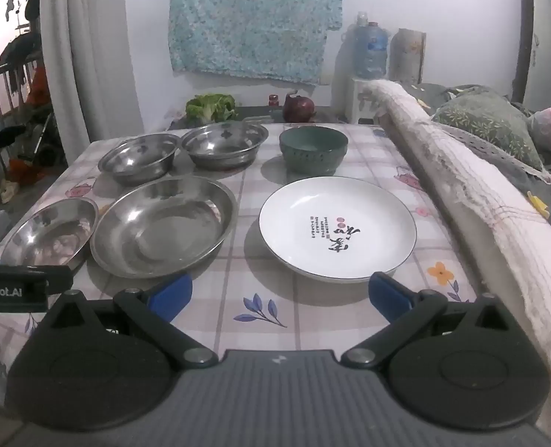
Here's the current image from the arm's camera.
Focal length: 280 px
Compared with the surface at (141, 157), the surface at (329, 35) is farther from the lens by 47.9in.
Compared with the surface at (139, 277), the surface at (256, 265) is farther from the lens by 2.1in.
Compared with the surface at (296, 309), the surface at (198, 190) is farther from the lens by 4.9in.
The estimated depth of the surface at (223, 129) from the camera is 20.6in.
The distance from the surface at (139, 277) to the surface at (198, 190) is 6.7in.
